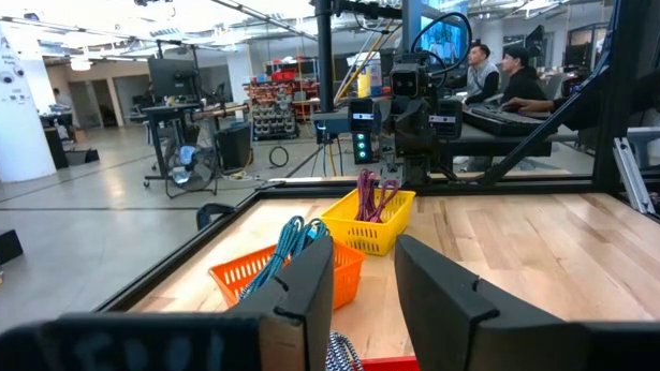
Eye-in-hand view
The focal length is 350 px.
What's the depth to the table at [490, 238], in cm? The table at [490, 238] sits about 55.5 centimeters away.
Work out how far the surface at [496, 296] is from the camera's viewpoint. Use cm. 6.5 centimeters or so.
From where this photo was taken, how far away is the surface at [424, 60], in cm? 61.6 centimeters from the camera.
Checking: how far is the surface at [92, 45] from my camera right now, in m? The camera is 5.096 meters from the surface at [92, 45].
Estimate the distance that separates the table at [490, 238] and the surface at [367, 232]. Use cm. Looks like 20.6 centimeters.
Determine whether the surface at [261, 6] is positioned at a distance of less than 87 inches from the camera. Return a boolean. false
